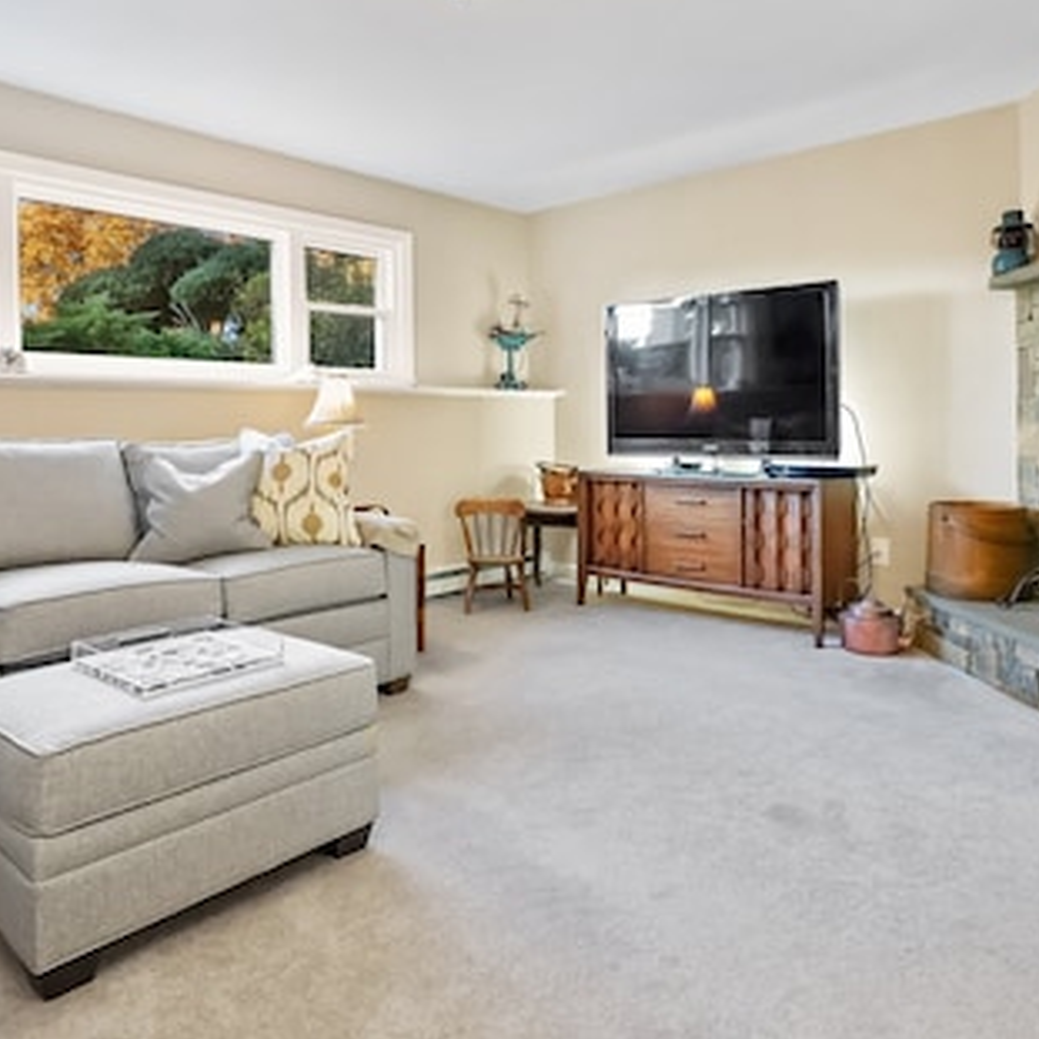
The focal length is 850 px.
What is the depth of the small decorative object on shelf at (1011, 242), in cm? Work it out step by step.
Edges: (1011, 208), (1008, 273)
Physical size ≈ 26.7 cm
Apparent size = √((1011 - 1008)² + (273 - 208)²) = 65 px
Distance from the camera = focal length × physical size / apparent size = 850 × 26.7 / 65 = 349.2 cm
